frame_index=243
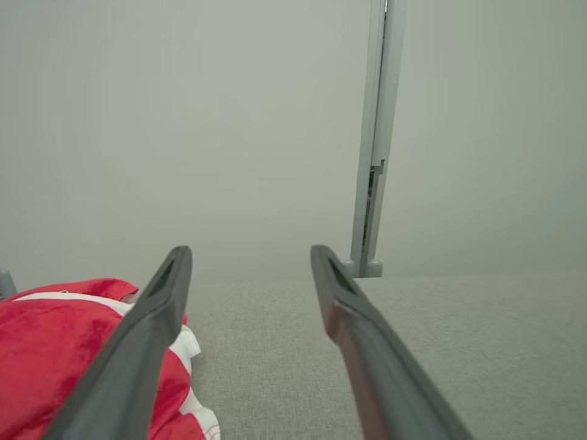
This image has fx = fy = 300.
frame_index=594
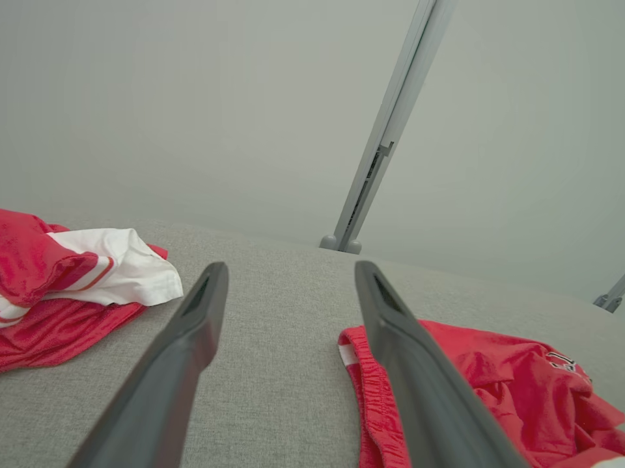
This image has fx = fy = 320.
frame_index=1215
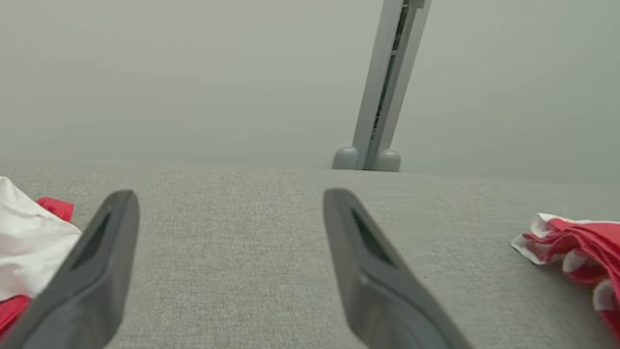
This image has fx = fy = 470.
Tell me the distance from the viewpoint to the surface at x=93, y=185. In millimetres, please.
Approximately 350 millimetres.
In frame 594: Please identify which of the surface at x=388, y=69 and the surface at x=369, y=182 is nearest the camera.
The surface at x=388, y=69.
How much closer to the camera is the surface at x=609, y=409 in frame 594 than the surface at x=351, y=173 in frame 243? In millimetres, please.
501 millimetres.
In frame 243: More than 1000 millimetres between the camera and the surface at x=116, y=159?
No.
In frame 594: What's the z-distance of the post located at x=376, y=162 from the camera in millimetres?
Approximately 773 millimetres.
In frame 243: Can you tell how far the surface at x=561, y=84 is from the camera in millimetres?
Approximately 732 millimetres.
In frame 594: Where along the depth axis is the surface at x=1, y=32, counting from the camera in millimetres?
Approximately 544 millimetres.
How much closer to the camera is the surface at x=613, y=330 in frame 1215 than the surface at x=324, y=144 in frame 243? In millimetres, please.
440 millimetres.
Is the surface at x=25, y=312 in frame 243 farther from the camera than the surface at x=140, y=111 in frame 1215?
No.
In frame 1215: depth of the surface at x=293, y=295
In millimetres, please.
Approximately 269 millimetres.
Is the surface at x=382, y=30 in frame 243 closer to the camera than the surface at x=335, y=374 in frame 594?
No.
